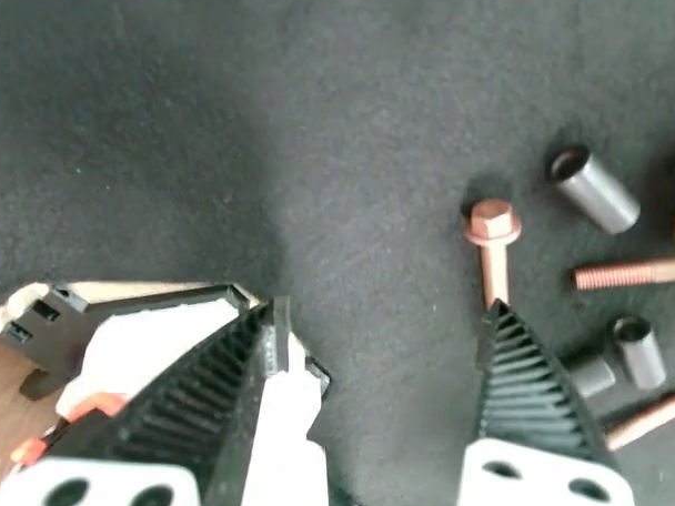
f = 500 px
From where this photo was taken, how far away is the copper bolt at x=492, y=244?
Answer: Roughly 18.4 cm.
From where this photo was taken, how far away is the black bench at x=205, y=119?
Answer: Roughly 16.9 cm.
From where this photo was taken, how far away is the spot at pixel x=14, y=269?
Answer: Roughly 19.0 cm.
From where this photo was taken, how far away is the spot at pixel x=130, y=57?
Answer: Roughly 16.0 cm.
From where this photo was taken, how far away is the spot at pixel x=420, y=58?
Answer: Roughly 16.3 cm.
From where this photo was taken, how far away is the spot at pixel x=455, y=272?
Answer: Roughly 19.8 cm.
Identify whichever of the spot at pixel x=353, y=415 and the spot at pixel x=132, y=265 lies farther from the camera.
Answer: The spot at pixel x=353, y=415.
